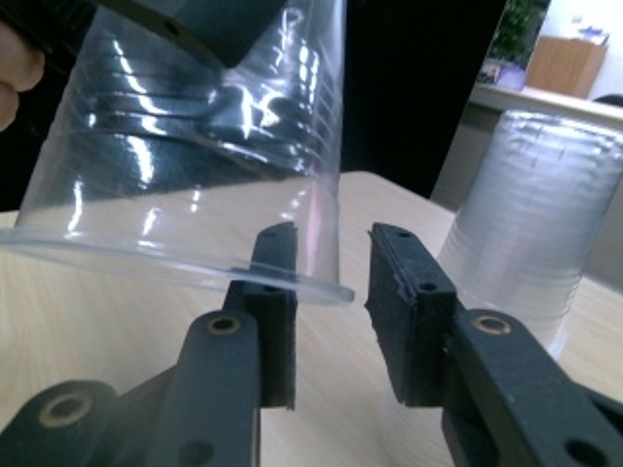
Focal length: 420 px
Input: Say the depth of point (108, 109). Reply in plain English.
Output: Close to 8.7 cm.
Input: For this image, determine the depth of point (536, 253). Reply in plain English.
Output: Somewhere near 17.2 cm.
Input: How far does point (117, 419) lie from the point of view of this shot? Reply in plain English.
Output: Maybe 5.4 cm.
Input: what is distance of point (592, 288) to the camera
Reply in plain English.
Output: Roughly 45.4 cm.
